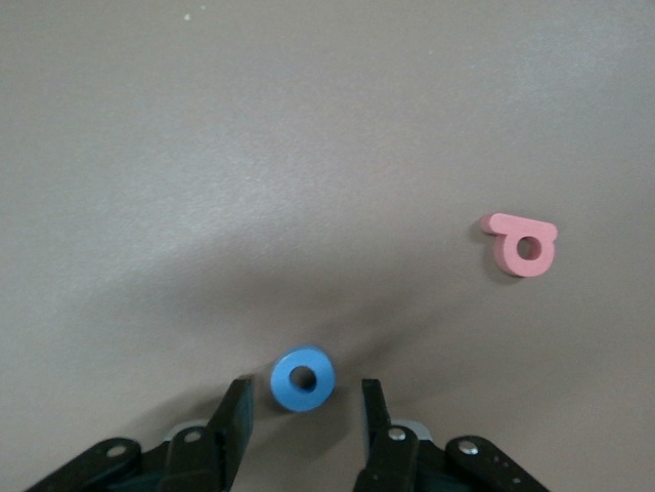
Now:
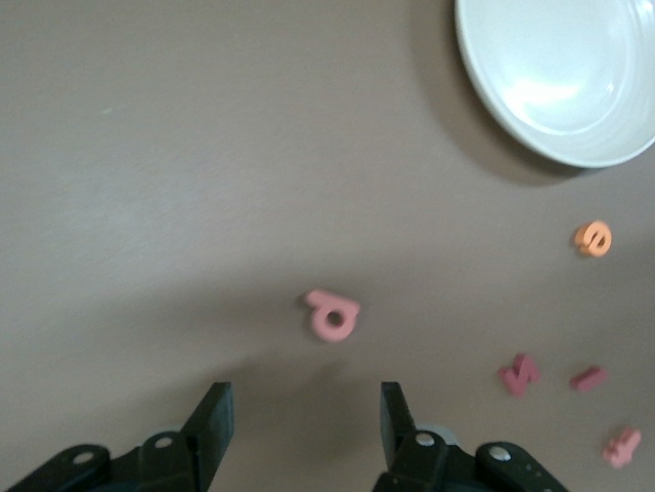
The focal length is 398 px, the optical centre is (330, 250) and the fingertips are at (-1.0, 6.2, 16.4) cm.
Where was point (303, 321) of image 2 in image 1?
[485, 254]
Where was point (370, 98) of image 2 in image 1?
out of view
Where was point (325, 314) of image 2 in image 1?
[514, 243]
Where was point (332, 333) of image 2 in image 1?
[526, 266]
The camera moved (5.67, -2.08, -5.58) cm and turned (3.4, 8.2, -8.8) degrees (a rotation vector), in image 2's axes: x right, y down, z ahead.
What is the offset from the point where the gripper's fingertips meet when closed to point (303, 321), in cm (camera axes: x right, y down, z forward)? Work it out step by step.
Match in image 1: (485, 254)
Lens distortion: small
Without the rotation = (485, 254) rotated by (-3.4, -8.2, 8.8) degrees = (419, 295)
Disparity in x = 419 - 303 = 116 px
Pixels from centre = 419 - 330 = 89 px
Depth = (focal length · move right - pixels from centre · move ahead) / disparity = (398 · 5.67 - 89 · (-5.58)) / 116 = (2256.66 - (-496.62)) / 116 = 2753.28 / 116 = 23.7 cm
Right of the camera = (x - centre x) · depth / focal length = (303 - 330) · 23.7 / 398 = -1.6 cm
Down from the camera = (y - centre y) · depth / focal length = (321 - 250) · 23.7 / 398 = 4.2 cm
Offset = (right, down, depth) - fingertips = (-1.6, 4.2, 23.7) - (-1.0, 6.2, 16.4) = (-0.6, -2.0, 7.3) cm
Would closing now pinch that exact spot? no
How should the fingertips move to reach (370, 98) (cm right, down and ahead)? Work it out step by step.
Match in image 1: out of view, so can't triangulate
Depth ≈ 25.3 cm
Right of the camera = (x - centre x) · depth / focal length = (370 - 330) · 25.3 / 398 = 2.5 cm
Down from the camera = (y - centre y) · depth / focal length = (98 - 250) · 25.3 / 398 = -9.7 cm
Offset = (right, down, depth) - fingertips = (2.5, -9.7, 25.3) - (-1.0, 6.2, 16.4) = (3.5, -15.9, 8.9) cm
Would closing now pinch that exact spot? no
